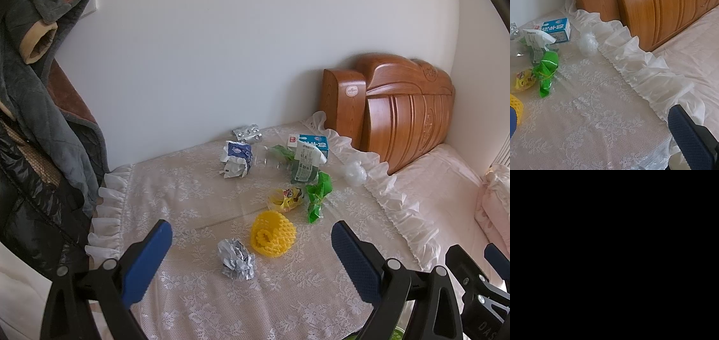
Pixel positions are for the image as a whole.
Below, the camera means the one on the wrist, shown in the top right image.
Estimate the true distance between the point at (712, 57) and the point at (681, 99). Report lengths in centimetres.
64.9 centimetres
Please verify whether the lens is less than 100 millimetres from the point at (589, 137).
no
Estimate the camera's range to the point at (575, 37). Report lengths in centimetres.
50.1 centimetres
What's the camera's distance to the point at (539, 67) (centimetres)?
36.5 centimetres
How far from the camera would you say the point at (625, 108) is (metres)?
0.357 metres
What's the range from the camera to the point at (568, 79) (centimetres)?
40.9 centimetres
